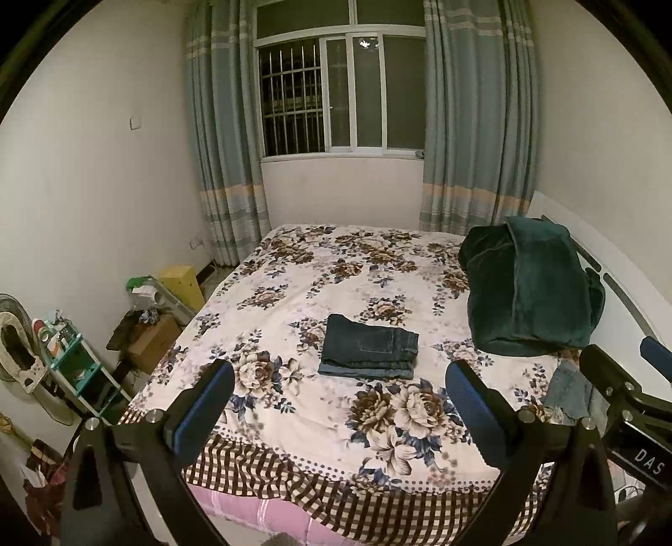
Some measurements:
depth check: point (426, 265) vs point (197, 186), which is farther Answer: point (197, 186)
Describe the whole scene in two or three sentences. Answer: A bedroom with pale walls has a large bed with a flowered cover, on which lie some dark folded jeans and a dark green bundle of fabric. Behind the bed is a window with blue-grey curtains on both sides. Black gripper parts show along the bottom, and a shelf, boxes and a fan stand on the left.
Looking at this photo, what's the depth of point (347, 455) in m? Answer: 0.58
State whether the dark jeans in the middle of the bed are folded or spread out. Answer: Folded
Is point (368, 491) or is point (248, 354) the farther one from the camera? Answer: point (248, 354)
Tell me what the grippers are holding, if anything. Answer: Nothing, they are empty
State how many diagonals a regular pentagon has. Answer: A regular pentagon has five diagonals.
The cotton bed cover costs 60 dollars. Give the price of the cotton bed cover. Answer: 60 dollars
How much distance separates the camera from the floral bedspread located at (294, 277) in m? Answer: 1.28
